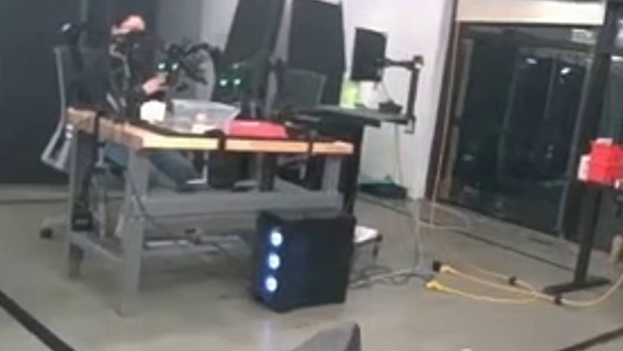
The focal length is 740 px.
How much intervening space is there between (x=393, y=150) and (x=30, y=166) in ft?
8.60

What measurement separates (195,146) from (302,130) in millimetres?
751

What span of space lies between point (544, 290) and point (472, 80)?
82.25 inches

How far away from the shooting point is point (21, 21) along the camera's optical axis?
5.30 meters

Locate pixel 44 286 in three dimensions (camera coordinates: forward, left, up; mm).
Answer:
(4066, 1348, -583)

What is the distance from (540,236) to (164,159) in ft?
9.79

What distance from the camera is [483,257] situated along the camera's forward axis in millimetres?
5346

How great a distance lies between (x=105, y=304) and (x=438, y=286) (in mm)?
1974

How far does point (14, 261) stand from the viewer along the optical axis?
4.38 meters

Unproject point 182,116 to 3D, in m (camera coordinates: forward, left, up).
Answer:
(3.867, 0.617, 0.285)

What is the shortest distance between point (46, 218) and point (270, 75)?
207.5 cm

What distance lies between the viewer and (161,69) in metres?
4.14

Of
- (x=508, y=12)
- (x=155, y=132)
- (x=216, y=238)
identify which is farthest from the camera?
(x=508, y=12)

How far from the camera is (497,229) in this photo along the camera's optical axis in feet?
18.98

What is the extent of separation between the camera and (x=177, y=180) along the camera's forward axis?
13.501ft

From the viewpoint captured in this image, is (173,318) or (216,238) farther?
(216,238)

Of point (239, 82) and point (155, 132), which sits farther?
point (239, 82)

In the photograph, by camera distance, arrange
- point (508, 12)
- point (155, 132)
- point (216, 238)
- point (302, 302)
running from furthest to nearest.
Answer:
point (508, 12)
point (216, 238)
point (302, 302)
point (155, 132)

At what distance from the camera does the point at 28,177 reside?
5386 millimetres

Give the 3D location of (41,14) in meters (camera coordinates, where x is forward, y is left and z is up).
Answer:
(5.346, 1.736, 1.050)

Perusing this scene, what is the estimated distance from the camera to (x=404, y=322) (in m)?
3.92

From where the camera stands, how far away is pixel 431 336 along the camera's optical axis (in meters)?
3.75

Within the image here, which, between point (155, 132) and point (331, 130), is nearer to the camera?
point (155, 132)
